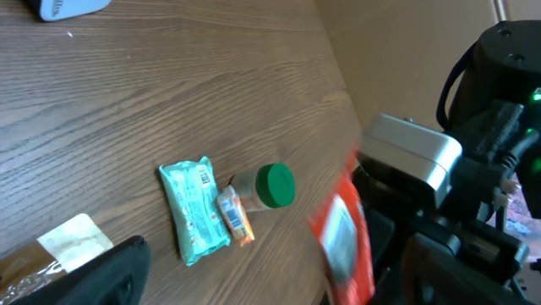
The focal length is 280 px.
Scanning the photo from the right edge inward, does the green lid at x=275, y=180 show up earlier than the teal packet at x=187, y=176?
=> yes
Which vertical edge of the picture, right or left, is furthest from the teal packet at x=187, y=176?
=> right
